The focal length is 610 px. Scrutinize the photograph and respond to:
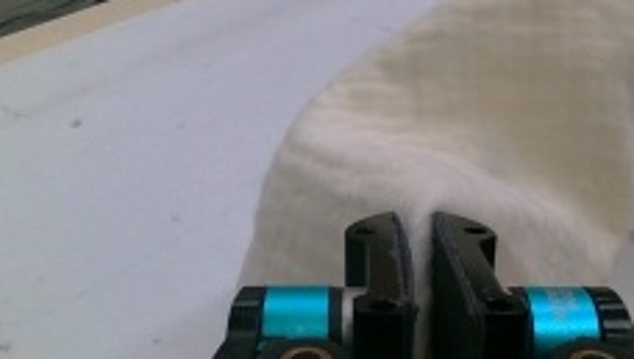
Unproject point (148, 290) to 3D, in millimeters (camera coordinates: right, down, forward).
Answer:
(-67, 45, 244)

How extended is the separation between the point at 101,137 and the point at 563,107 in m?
0.24

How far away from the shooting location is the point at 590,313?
0.256 ft

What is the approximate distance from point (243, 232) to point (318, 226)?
119mm

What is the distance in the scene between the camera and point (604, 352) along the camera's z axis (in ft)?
0.22

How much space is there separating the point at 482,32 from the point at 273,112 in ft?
0.55

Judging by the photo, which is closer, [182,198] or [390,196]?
[390,196]

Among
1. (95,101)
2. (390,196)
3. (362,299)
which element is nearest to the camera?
(362,299)

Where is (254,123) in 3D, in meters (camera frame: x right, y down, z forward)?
(-0.033, -0.029, 0.330)

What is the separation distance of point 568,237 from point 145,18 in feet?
1.15

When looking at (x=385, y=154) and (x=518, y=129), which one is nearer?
(x=385, y=154)

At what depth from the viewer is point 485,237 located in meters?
0.10

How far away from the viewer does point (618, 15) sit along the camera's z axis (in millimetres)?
197

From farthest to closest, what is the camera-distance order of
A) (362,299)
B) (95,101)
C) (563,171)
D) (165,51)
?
(165,51)
(95,101)
(563,171)
(362,299)

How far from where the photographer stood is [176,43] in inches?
15.82

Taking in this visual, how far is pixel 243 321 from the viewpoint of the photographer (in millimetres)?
84

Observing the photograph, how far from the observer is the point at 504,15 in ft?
0.62

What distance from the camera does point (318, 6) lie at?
1.416 ft

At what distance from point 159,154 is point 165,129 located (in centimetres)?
2.2

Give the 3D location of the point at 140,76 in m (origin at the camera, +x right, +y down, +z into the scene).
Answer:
(-0.104, -0.060, 0.372)

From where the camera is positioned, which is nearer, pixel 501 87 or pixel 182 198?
pixel 501 87

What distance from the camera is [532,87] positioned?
184 mm

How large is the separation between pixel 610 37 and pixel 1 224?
261mm
